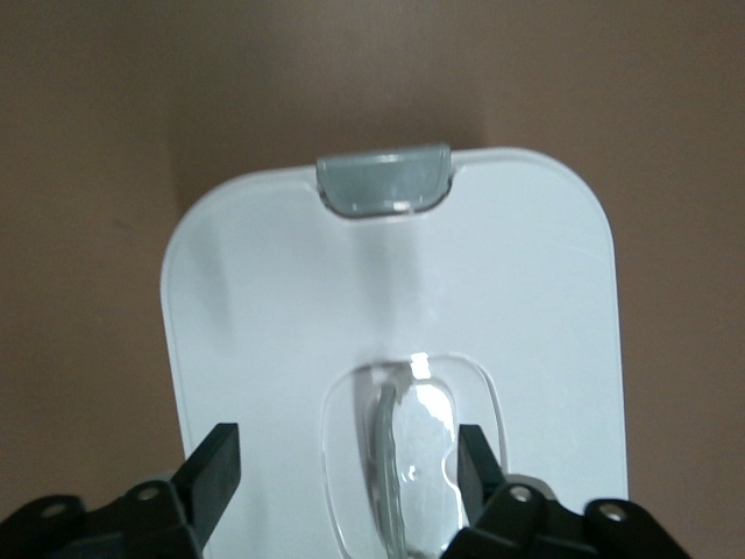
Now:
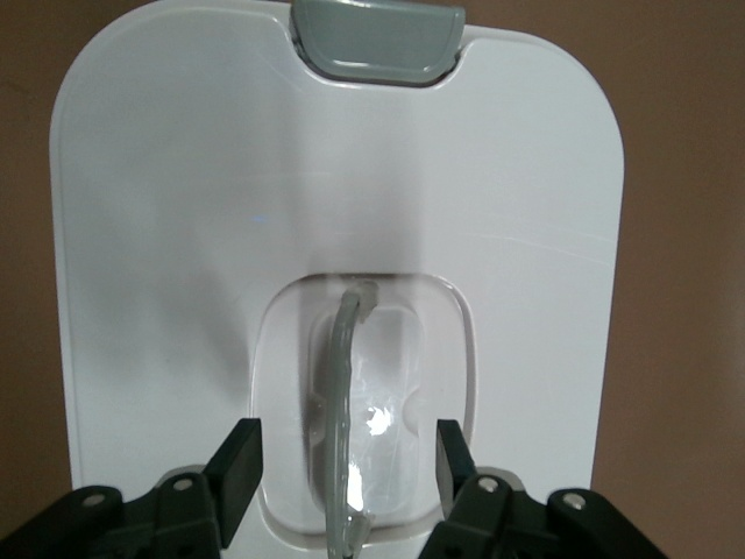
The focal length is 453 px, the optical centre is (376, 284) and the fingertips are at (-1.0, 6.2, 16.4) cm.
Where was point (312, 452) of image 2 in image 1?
[376, 505]
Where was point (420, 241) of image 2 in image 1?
[442, 330]
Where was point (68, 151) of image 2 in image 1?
[175, 302]
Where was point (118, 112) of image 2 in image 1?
[205, 268]
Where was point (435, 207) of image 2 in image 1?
[450, 302]
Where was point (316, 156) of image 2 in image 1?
[348, 278]
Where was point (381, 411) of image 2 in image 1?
[427, 468]
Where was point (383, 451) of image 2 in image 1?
[433, 500]
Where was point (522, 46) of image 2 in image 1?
[503, 161]
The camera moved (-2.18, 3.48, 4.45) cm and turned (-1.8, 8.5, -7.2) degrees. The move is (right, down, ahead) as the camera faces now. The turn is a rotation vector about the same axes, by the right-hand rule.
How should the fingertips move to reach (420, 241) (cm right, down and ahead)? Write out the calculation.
Match in image 1: (442, 330)
Lens distortion: small
Corrected for the turn = (442, 330) rotated by (1.8, -8.5, 7.2) degrees = (369, 319)
Shift in y = 319 - 241 = 78 px
Pixels from centre = 319 - 284 = 35 px
Depth = (focal length * move down - pixels from centre * move ahead) / shift = (453 * 3.48 - 35 * 4.45) / 78 = (1576.44 - 155.75) / 78 = 1420.69 / 78 = 18.2 cm
Right of the camera = (x - centre x) * depth / focal length = (420 - 376) * 18.2 / 453 = 1.8 cm
Down from the camera = (y - centre y) * depth / focal length = (241 - 284) * 18.2 / 453 = -1.7 cm
From the fingertips = (right, down, depth) - fingertips = (1.8, -1.7, 18.2) - (-1.0, 6.2, 16.4) = (2.8, -7.9, 1.8) cm
Between the fingers? no
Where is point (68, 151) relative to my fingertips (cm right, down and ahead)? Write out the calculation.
Match in image 1: (175, 302)
Lens distortion: small
Corrected for the turn = (175, 302) rotated by (1.8, -8.5, 7.2) degrees = (89, 257)
Shift in y = 257 - 151 = 106 px
Pixels from centre = 257 - 284 = -27 px
Depth = (focal length * move down - pixels from centre * move ahead) / shift = (453 * 3.48 - (-27) * 4.45) / 106 = (1576.44 - (-120.15)) / 106 = 1696.59 / 106 = 16.0 cm
Right of the camera = (x - centre x) * depth / focal length = (68 - 376) * 16.0 / 453 = -10.9 cm
Down from the camera = (y - centre y) * depth / focal length = (151 - 284) * 16.0 / 453 = -4.7 cm
From the fingertips = (right, down, depth) - fingertips = (-10.9, -4.7, 16.0) - (-1.0, 6.2, 16.4) = (-9.9, -10.9, -0.4) cm
Between the fingers? no
